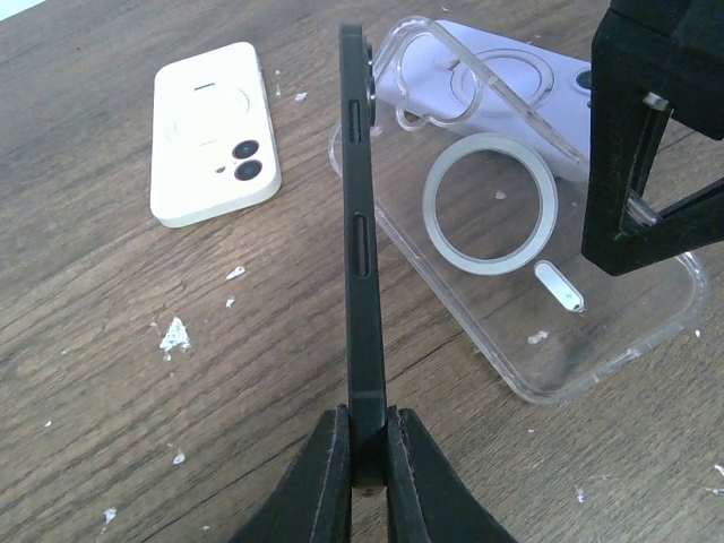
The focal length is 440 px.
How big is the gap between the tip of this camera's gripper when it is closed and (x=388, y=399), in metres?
0.090

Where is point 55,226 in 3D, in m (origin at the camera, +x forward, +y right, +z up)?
(0.270, -0.191, 0.030)

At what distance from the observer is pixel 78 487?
186mm

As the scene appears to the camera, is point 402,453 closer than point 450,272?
Yes

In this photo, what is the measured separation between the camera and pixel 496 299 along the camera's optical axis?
198 millimetres

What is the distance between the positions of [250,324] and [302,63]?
200mm

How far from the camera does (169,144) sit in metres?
0.273

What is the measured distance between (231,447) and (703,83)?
193mm

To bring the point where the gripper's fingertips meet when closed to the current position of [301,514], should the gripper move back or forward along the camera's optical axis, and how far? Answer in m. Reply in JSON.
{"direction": "back", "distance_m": 0.039}

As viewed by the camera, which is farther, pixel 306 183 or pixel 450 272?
pixel 306 183

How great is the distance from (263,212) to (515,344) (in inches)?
5.88

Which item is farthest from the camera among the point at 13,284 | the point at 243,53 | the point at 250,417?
the point at 243,53

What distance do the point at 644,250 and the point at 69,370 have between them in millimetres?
251

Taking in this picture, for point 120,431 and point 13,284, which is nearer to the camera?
point 120,431

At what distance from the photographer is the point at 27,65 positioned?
379 mm

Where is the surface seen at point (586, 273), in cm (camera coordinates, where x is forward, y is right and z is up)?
(19.7, 9.8, 0.1)

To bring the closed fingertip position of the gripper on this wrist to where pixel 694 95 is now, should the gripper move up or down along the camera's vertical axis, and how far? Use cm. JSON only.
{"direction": "up", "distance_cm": 7.4}

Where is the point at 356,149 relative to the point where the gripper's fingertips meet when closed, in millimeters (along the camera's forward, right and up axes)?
(23, -3, 68)

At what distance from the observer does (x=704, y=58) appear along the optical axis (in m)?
0.091

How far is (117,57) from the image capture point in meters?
0.361

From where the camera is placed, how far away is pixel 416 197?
23.4 cm

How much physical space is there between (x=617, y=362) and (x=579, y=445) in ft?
0.123

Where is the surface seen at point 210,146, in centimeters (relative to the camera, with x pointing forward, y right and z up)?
(26.5, -9.3, 7.7)

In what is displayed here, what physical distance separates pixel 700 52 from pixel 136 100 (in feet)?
1.131

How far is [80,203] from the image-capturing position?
277 millimetres

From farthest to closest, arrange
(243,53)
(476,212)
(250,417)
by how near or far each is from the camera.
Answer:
(243,53) → (476,212) → (250,417)

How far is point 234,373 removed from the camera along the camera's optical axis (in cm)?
20.0
